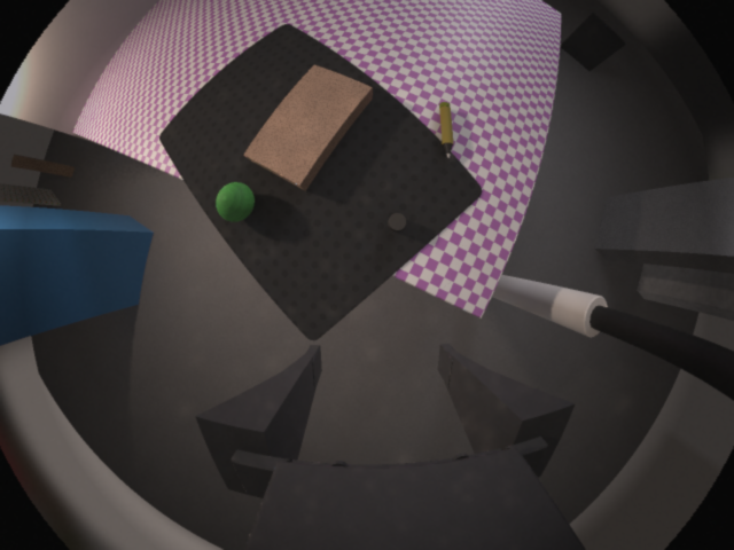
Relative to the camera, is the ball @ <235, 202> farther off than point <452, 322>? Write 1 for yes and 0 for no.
0
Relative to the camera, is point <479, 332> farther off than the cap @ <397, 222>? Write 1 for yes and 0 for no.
1
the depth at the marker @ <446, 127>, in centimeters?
34.0 cm
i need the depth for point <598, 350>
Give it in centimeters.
115.4 cm
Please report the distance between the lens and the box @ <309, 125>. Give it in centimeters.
32.6 cm
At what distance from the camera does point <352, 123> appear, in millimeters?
356 mm
